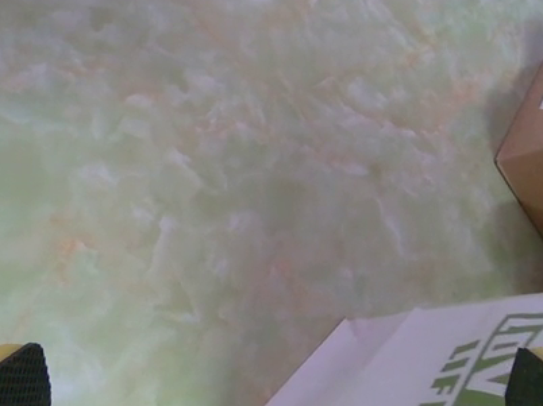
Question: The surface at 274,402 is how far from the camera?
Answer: 268 mm

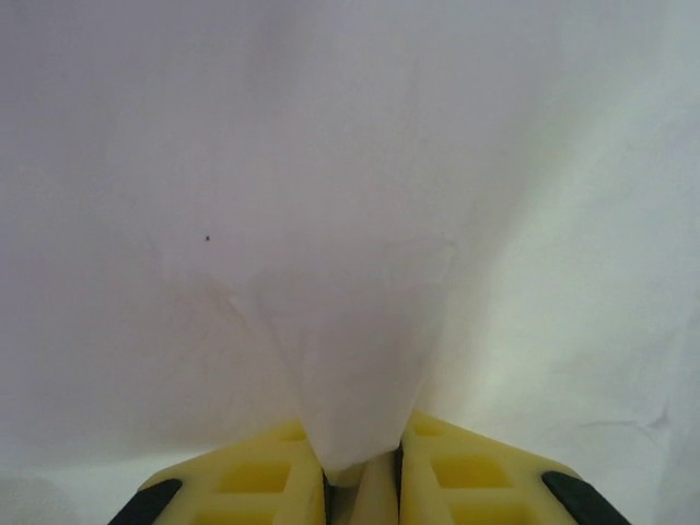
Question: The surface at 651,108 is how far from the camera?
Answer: 85 mm

